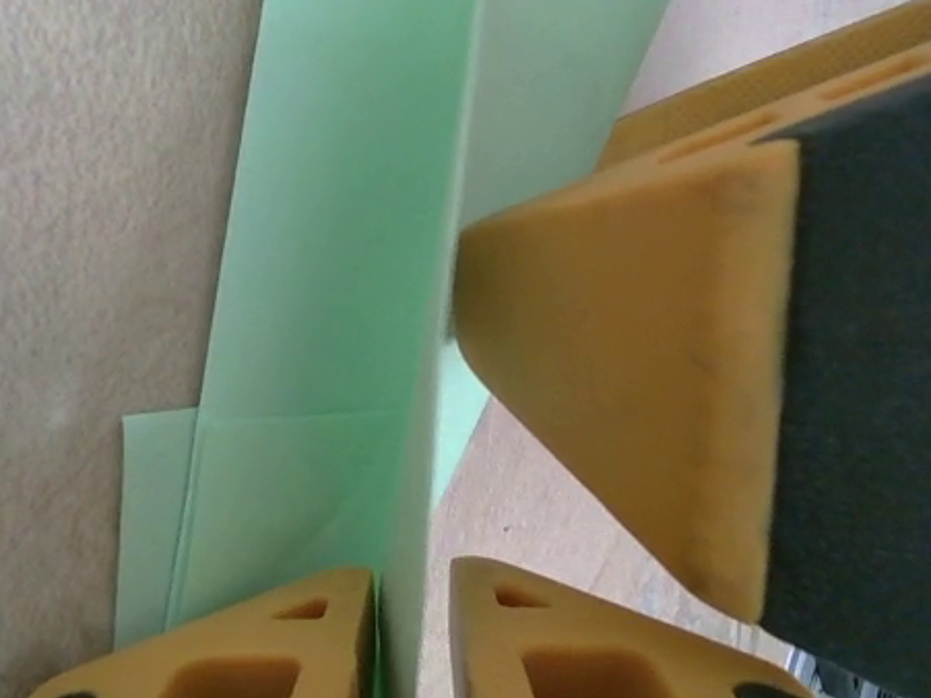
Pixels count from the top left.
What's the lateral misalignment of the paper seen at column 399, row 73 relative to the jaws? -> That's 1 mm left.
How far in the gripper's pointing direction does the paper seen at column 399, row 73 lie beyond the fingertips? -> I'd say 30 mm.
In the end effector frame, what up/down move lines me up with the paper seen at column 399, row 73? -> Jog 54 mm up.
